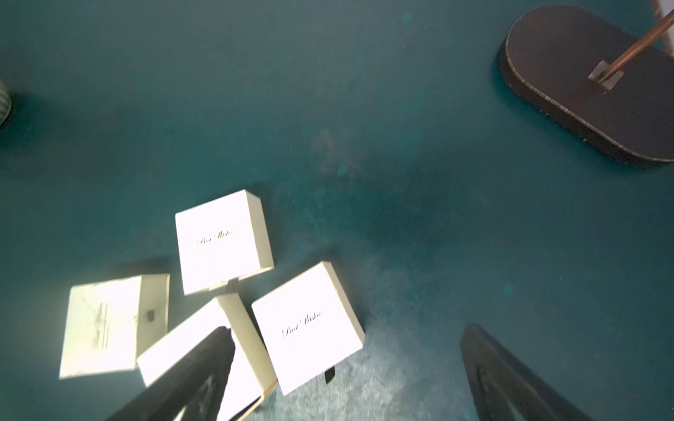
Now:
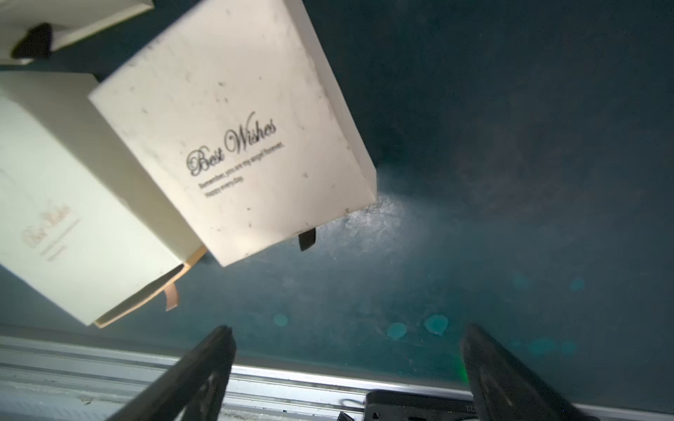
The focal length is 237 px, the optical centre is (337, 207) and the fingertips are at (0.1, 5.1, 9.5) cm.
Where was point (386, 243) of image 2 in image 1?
[376, 387]
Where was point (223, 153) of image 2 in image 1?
[298, 326]
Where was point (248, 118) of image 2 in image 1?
[309, 312]
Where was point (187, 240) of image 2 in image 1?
[268, 378]
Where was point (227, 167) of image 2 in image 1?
[299, 332]
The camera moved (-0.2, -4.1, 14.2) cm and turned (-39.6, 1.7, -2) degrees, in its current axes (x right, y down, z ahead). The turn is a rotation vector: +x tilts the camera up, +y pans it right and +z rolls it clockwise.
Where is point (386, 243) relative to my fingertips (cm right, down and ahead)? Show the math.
Match in image 1: (376, 387)
Lens distortion: small, but non-square pixels can throw off triangulation
Estimated depth ≈ 14.3 cm
Right of the camera ≈ 2.9 cm
Down from the camera ≈ 2.0 cm
Offset = (right, down, depth) − fingertips = (2.9, 2.0, 14.3) − (0.1, 5.1, 9.5) = (2.8, -3.1, 4.8) cm
Between the fingers? no
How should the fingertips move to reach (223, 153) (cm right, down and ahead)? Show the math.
Match in image 1: (298, 326)
Lens distortion: small
With the camera's turn undone = (298, 326) rotated by (39.6, -1.7, 2) degrees = (293, 151)
Disparity in x = 293 − 223 = 70 px
Pixels from centre = 293 − 337 = -44 px
Depth = (focal length × move right − pixels from centre × move ahead) / disparity = (237 × (-0.2) − (-44) × 14.2) / 70 = (-47.4 − (-624.8)) / 70 = 577.4 / 70 = 8.2 cm
Right of the camera = (x − centre x) × depth / focal length = (223 − 337) × 8.2 / 237 = -3.9 cm
Down from the camera = (y − centre y) × depth / focal length = (153 − 207) × 8.2 / 237 = -1.9 cm
Offset = (right, down, depth) − fingertips = (-3.9, -1.9, 8.2) − (0.1, 5.1, 9.5) = (-4.0, -7.0, -1.3) cm
Between the fingers? no
